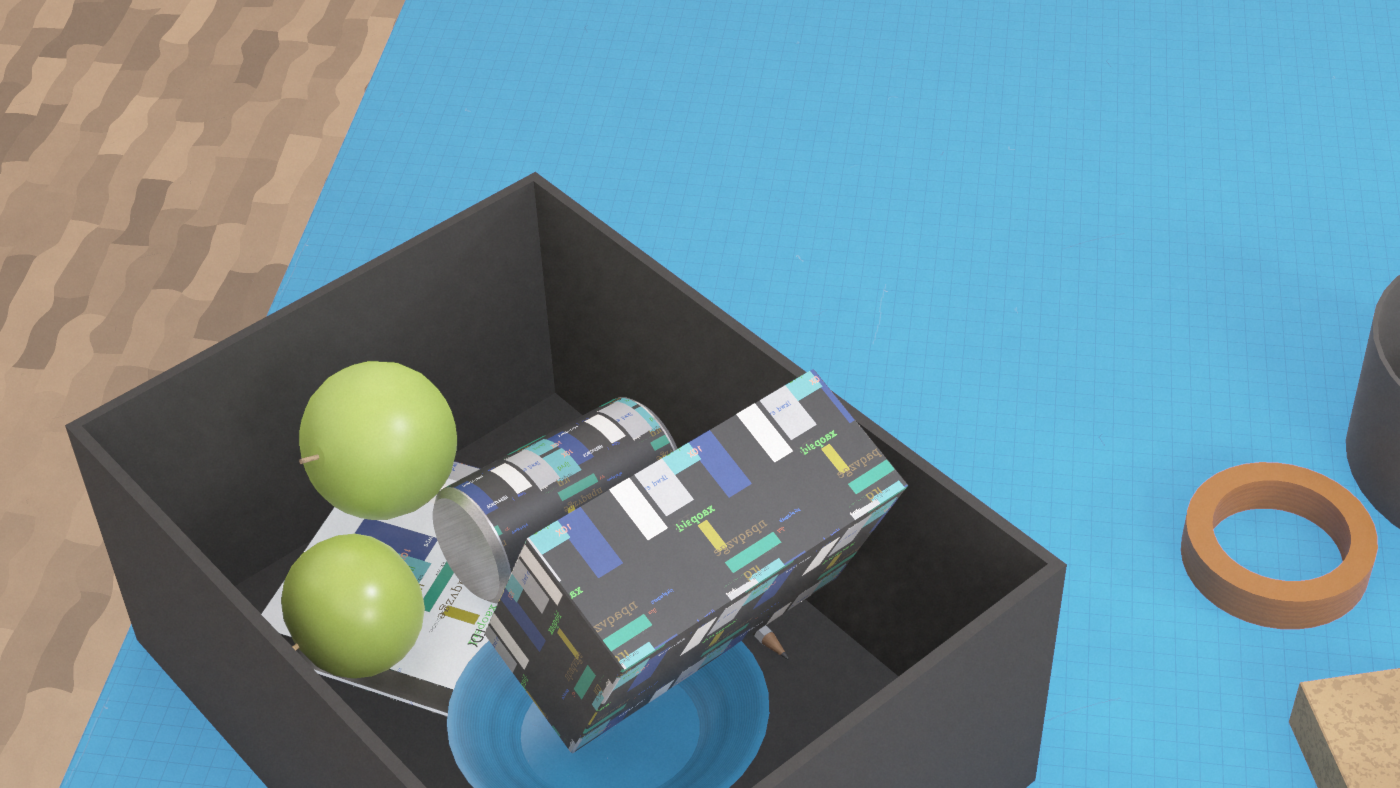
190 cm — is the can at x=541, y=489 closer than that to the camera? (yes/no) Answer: yes
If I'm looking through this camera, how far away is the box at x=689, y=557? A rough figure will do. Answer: approx. 94 cm
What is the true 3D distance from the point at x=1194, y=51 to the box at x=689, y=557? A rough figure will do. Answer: approx. 79 cm
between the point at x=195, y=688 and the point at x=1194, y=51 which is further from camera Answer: the point at x=1194, y=51
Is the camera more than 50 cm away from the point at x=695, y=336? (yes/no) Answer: yes
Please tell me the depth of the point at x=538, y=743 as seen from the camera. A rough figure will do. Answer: approx. 101 cm
